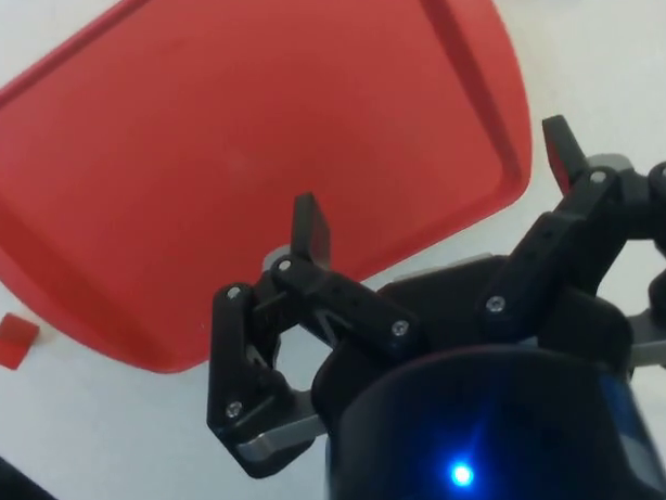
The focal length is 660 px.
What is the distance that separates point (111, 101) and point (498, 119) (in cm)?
25.6

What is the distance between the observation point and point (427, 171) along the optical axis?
0.478 m

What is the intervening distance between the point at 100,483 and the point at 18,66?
0.441 meters

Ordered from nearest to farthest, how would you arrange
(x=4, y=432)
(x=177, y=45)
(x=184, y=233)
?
(x=177, y=45) → (x=184, y=233) → (x=4, y=432)

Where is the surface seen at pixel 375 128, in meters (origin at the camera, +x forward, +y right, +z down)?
(0.458, 0.030, -0.084)

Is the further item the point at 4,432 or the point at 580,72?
the point at 4,432

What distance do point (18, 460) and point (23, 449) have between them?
18 millimetres

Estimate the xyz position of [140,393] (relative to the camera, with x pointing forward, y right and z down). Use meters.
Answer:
(0.607, -0.176, 0.131)

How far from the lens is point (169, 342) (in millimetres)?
564

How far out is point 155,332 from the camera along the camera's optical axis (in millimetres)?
556

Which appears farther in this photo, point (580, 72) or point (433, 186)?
point (433, 186)

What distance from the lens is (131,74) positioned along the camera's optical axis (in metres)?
0.432

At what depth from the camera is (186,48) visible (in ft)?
1.389

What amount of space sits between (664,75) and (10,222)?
1.528ft

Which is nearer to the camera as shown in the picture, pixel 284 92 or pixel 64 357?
pixel 284 92

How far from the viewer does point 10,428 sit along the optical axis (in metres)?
0.631

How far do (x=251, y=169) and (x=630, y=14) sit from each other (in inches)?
10.53

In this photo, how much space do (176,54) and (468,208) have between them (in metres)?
0.233

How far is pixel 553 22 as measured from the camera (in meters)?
0.421

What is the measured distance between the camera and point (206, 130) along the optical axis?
45.6cm

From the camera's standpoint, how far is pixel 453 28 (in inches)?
15.80

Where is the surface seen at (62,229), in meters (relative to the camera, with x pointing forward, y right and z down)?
(0.497, -0.202, -0.015)

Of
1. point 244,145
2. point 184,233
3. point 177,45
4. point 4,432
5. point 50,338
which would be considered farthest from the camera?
point 4,432
